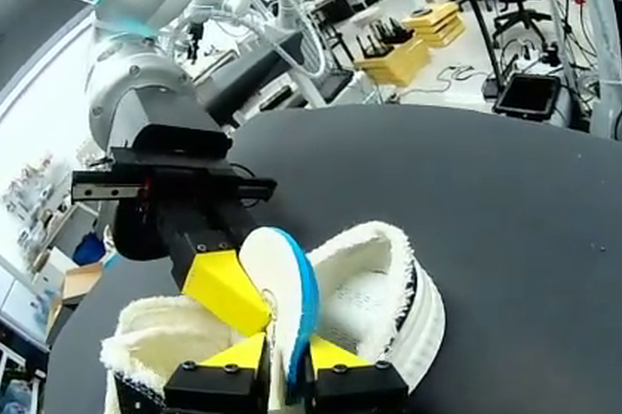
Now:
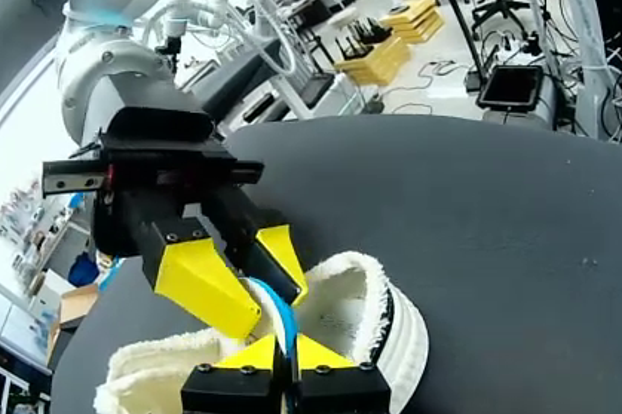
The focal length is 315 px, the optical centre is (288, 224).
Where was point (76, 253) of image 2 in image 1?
[83, 232]
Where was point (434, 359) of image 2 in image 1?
[444, 334]
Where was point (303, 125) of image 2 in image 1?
[323, 113]
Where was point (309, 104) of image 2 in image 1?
[327, 99]
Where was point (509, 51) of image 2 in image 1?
[529, 60]
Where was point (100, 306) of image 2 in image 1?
[103, 284]
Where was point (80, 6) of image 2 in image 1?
moved
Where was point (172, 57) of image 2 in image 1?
[194, 43]
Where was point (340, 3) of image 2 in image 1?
[363, 2]
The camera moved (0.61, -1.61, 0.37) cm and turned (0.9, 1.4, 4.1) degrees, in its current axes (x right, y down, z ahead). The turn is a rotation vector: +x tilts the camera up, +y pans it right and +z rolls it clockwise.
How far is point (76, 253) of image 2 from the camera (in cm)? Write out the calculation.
Match in image 1: (83, 232)
Lens distortion: too large to triangulate
Depth by eye: about 365.9 cm
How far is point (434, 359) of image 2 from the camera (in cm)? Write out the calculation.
Match in image 1: (444, 334)
Lens distortion: too large to triangulate
Depth by eye: about 13.6 cm
